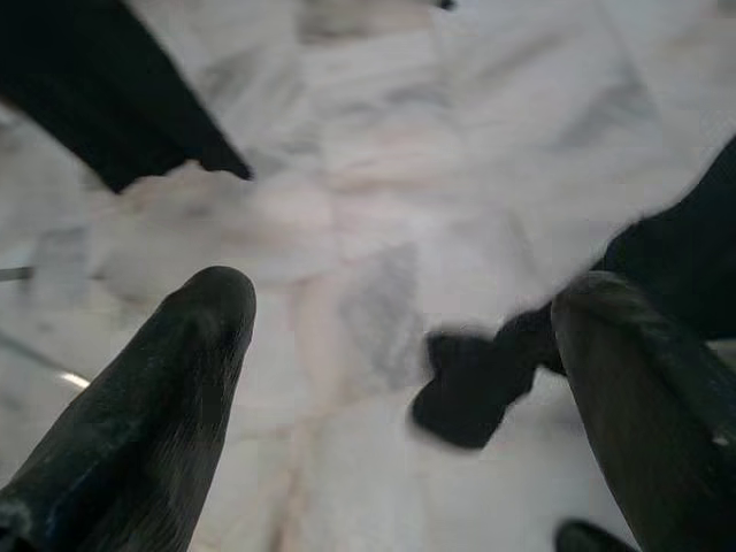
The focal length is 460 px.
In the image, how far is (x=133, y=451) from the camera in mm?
55

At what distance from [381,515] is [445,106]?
731 mm

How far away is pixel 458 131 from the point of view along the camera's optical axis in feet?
2.849

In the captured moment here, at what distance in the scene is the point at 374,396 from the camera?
29.55 inches

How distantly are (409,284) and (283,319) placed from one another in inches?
9.37

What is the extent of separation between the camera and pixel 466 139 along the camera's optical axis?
859 mm

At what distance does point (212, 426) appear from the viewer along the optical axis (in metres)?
0.076

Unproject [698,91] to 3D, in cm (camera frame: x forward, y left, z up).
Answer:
(78.5, -55.8, 32.2)

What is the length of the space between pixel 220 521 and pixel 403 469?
31.5 cm

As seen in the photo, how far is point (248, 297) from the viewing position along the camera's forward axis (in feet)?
0.323

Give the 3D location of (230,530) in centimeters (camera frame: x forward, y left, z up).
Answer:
(73.2, 22.7, -40.2)

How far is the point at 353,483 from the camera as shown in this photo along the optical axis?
27.90 inches

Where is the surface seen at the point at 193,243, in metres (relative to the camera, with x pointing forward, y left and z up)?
(0.949, 0.369, 0.074)

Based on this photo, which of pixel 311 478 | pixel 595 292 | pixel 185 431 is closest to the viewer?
pixel 185 431

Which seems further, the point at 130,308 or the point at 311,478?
the point at 130,308

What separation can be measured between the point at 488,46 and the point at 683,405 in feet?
3.279

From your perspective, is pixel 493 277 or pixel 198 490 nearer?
pixel 198 490

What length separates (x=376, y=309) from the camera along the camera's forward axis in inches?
31.40

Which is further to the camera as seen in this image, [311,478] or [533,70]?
[533,70]

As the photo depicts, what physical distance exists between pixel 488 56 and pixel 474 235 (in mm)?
383

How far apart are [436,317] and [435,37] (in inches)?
23.94

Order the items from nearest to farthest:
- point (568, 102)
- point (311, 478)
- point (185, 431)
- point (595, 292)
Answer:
point (185, 431)
point (595, 292)
point (311, 478)
point (568, 102)

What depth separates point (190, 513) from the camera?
0.071 meters
